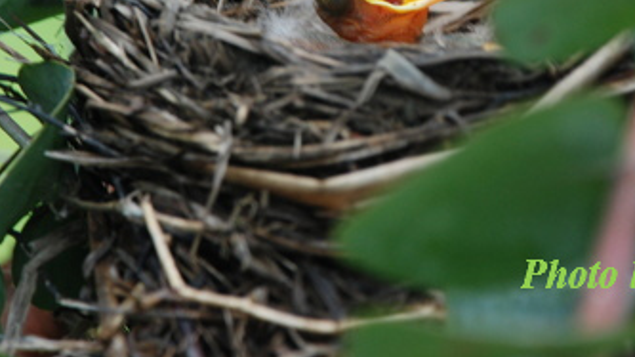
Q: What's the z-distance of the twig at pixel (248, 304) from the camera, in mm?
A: I'd estimate 359 mm.
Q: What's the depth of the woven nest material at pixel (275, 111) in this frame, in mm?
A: Around 390 mm.
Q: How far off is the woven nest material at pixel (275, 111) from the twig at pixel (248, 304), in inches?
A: approx 2 in
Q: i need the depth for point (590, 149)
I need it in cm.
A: That's 27 cm.
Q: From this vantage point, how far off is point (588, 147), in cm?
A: Roughly 27 cm.
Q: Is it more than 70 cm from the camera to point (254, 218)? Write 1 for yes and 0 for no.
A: 0
